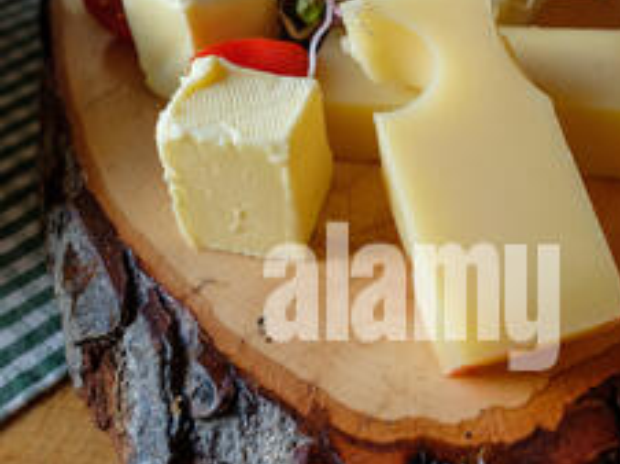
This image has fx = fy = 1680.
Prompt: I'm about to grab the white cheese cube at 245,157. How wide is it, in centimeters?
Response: Around 3.2 cm across.

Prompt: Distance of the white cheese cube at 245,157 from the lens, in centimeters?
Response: 32.0 cm.

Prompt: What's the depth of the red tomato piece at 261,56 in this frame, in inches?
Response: Roughly 13.6 in from the viewpoint.

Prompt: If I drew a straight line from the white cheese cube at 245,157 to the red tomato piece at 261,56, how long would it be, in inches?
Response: The distance is about 1.4 in.

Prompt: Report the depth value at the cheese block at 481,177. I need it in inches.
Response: Roughly 12.4 in from the viewpoint.

